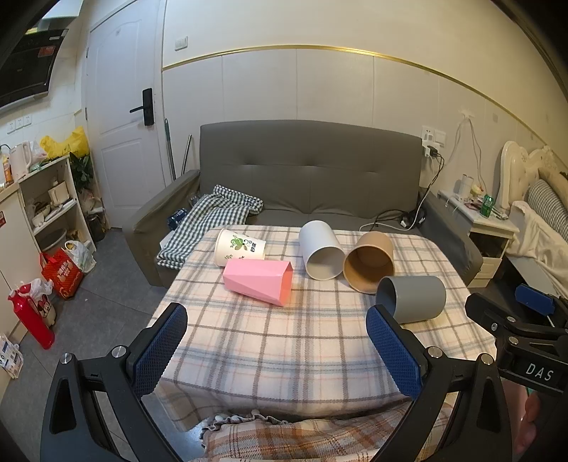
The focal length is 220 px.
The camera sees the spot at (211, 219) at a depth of 0.87 m.
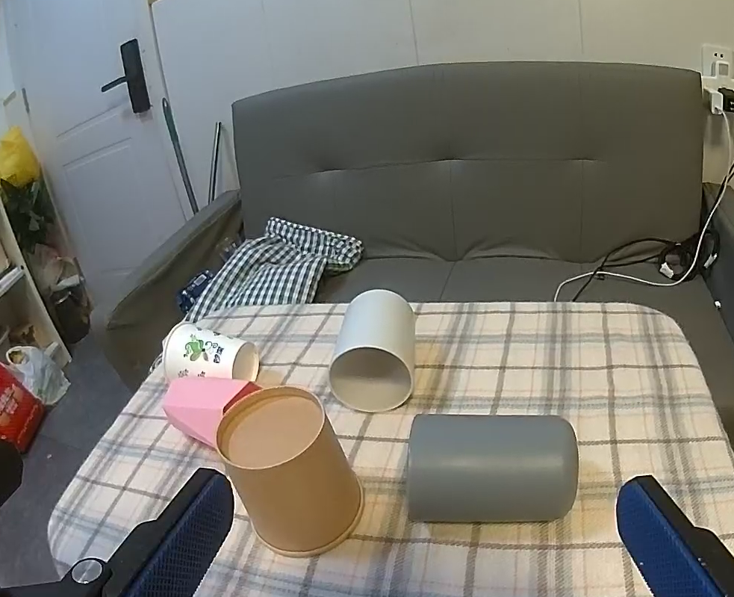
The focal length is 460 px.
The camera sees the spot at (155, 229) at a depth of 1.56 m.
